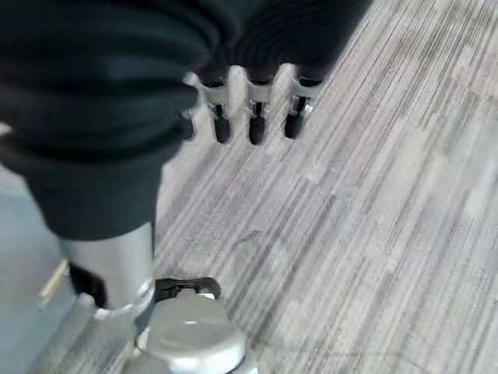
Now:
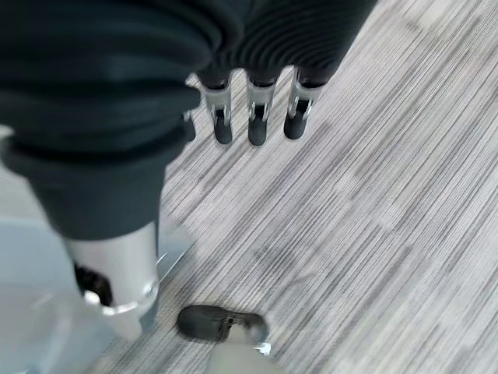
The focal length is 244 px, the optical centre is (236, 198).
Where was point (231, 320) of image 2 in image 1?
[181, 286]
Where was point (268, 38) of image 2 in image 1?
on the gripper
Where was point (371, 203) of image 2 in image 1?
[300, 160]
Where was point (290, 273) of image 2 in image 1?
[235, 234]
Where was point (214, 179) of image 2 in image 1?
hidden
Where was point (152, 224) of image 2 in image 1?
on the gripper
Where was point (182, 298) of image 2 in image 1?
hidden
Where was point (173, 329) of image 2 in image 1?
hidden
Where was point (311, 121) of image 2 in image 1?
[238, 88]
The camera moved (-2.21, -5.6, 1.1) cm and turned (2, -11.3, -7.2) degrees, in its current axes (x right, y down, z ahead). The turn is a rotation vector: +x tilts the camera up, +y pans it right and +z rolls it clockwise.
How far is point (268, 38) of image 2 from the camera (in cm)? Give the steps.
In image 1: it moves with the camera, so can't triangulate
Depth by eye ≈ 7.8 cm
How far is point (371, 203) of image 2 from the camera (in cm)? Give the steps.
In image 1: (300, 160)
Lens distortion: small
Corrected for the turn = (300, 160) rotated by (-2, 11.3, 7.2) degrees = (359, 178)
Parallax in y = 178 - 203 = -25 px
Pixels from centre = 178 - 198 = -20 px
Depth = (focal length * move down - pixels from centre * move ahead) / parallax = (244 * (-5.6) - (-20) * 1.1) / (-25) = (-1366.4 - (-22)) / (-25) = -1344.4 / (-25) = 53.8 cm
